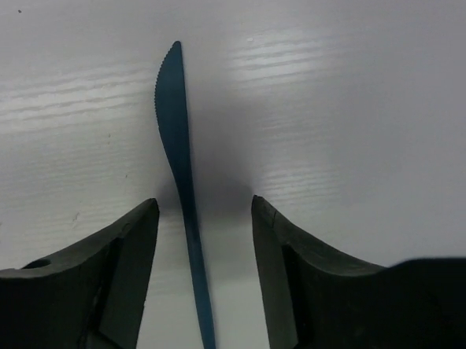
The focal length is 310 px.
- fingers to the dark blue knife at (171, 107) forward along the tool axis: 2.8cm
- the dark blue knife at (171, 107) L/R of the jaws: left
